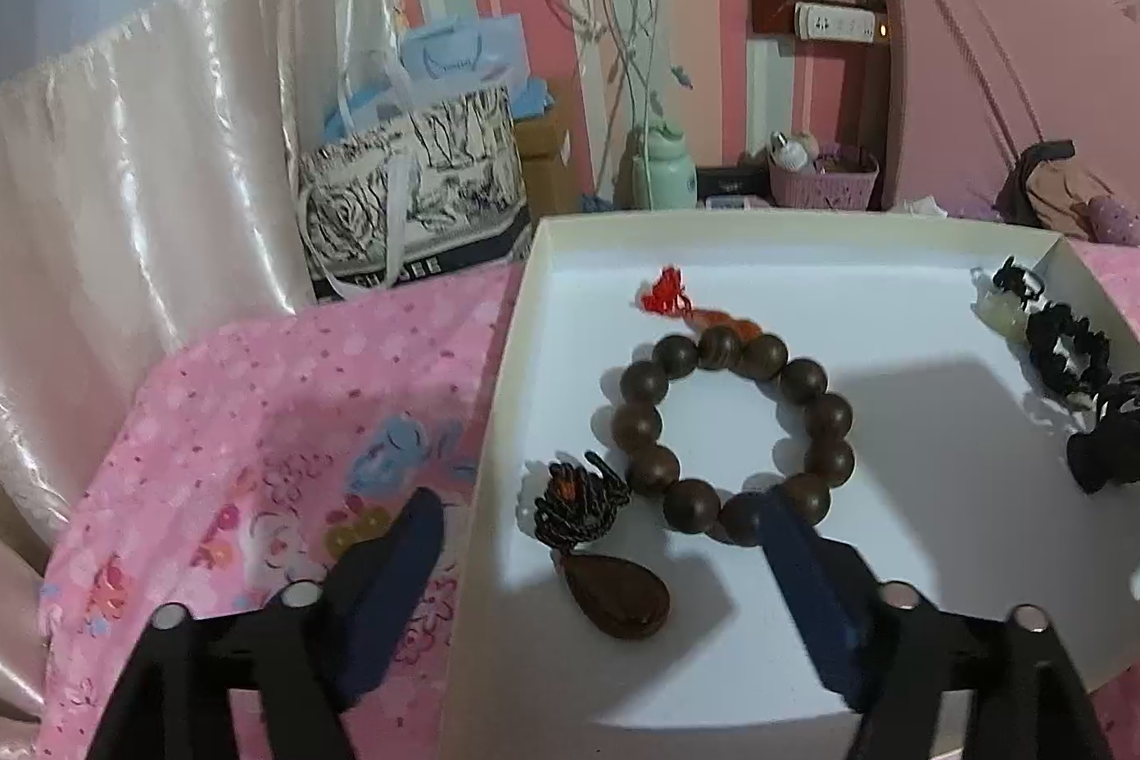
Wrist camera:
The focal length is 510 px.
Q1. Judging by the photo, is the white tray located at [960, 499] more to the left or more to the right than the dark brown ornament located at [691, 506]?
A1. right

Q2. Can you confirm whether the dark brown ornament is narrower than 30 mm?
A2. yes

